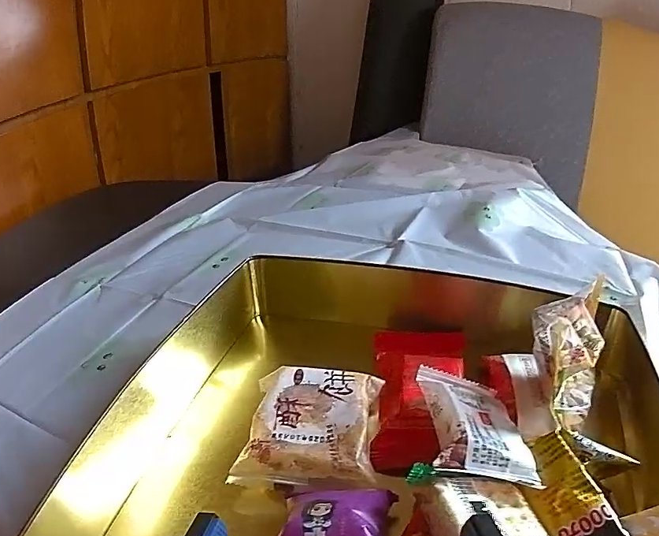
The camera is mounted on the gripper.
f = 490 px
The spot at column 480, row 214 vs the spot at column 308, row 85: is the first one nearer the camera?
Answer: yes
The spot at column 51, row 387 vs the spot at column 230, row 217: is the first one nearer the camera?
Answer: yes
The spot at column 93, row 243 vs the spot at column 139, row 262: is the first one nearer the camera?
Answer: no
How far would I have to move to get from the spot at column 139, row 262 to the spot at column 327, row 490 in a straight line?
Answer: That's roughly 355 millimetres.
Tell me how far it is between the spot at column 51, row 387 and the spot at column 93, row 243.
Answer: 292 millimetres or so.
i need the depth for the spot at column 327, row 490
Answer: The camera is 213 millimetres from the spot at column 327, row 490.
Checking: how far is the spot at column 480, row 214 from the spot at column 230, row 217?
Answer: I get 288 millimetres.
